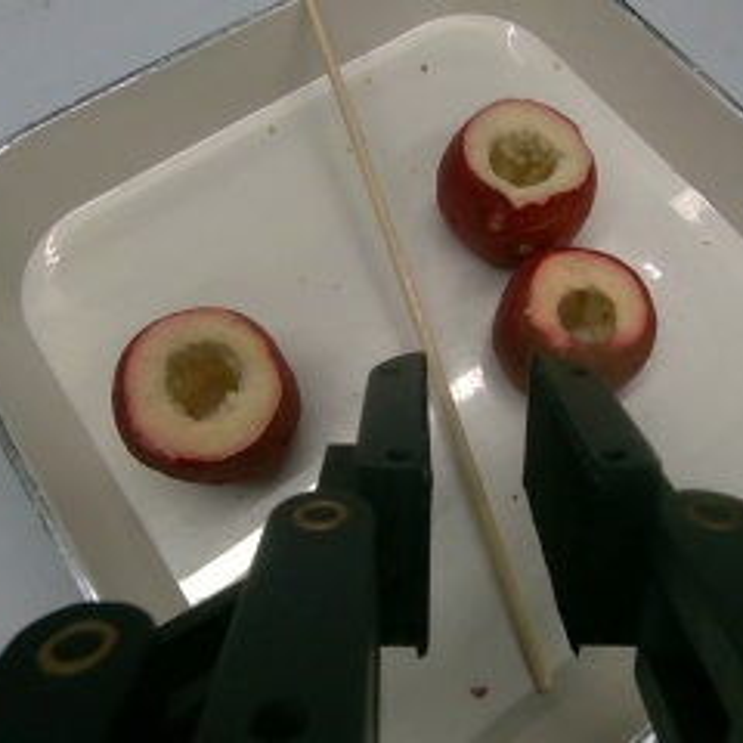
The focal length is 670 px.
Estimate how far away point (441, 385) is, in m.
0.130
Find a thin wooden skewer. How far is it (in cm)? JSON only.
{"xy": [447, 410], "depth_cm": 12.8}
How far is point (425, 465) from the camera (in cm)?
7.3
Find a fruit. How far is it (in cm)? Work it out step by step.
Location: (205, 391)
Endpoints: (112, 394), (298, 394)
Size in the image = 298 - 112 = 186 px
Actual size: about 3.0 cm
Depth = focal length * actual size / size in the image = 670 * 3.0 / 186 = 10.8 cm
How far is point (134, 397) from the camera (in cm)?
10.7
